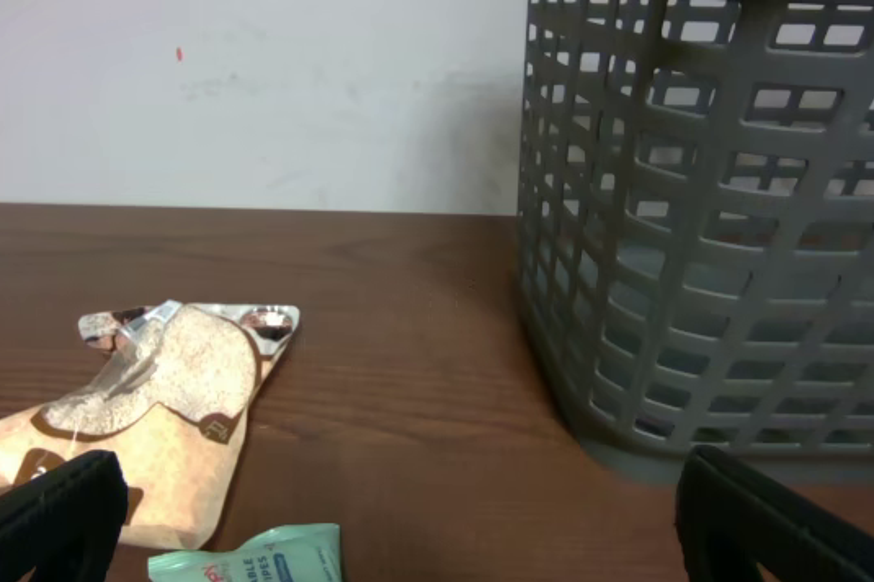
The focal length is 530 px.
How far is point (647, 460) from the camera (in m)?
0.288
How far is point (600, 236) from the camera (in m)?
0.256
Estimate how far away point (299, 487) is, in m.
0.295
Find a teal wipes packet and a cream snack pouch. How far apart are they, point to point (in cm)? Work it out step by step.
Teal wipes packet: pixel (289, 558), depth ≈ 22.7 cm
Cream snack pouch: pixel (159, 411), depth ≈ 31.0 cm
Offset in the image plane ≈ 10.1 cm
Depth offset = 31.0 − 22.7 = 8.3 cm
Distance = √(offset in the image plane² + depth offset²) = √(10.1² + 8.3²) = 13.1 cm
